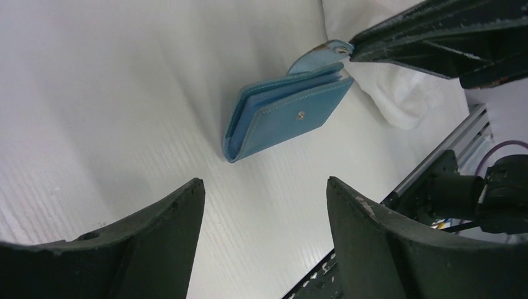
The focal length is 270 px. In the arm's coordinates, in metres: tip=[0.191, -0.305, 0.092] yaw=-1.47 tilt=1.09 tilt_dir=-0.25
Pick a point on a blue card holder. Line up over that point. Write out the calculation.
Blue card holder: at (286, 105)
Spot straight below the gripper: (208, 182)
Error right in the image ≈ 0.029 m
Error up in the image ≈ 0.053 m
Image right, in the arm's axes = (cos(yaw), sin(yaw)) = (cos(-1.47), sin(-1.47)) = (0.101, -0.995)
Image up, in the arm's axes = (-sin(yaw), cos(yaw)) = (0.995, 0.101)
Move = error right * image right + error up * image up = 0.029 * (0.101, -0.995) + 0.053 * (0.995, 0.101) = (0.056, -0.024) m
New position = tip + move = (0.191, -0.305) + (0.056, -0.024) = (0.247, -0.329) m
Distance to move = sqrt(0.056^2 + (-0.024)^2) = 0.061 m
Lined up before moving (within 0.02 m)? 0.061 >= 0.02, so no
